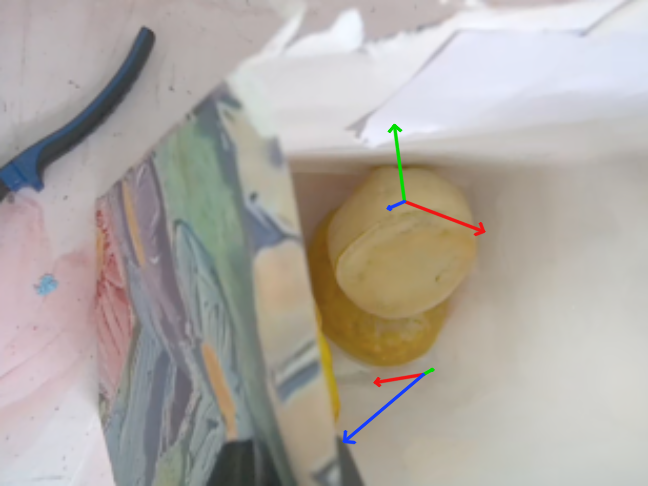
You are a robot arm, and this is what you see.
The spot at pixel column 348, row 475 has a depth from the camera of 8.9 cm.
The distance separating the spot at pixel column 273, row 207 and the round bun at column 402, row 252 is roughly 20.3 cm.
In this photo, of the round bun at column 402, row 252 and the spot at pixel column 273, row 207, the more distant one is the round bun at column 402, row 252.
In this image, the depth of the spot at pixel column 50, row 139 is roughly 27.0 cm.
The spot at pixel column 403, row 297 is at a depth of 29.2 cm.
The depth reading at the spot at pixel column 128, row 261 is 18.2 cm.
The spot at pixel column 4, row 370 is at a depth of 28.0 cm.
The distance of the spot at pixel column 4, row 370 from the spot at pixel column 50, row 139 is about 11.1 cm.
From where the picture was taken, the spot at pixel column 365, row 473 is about 27.1 cm away.
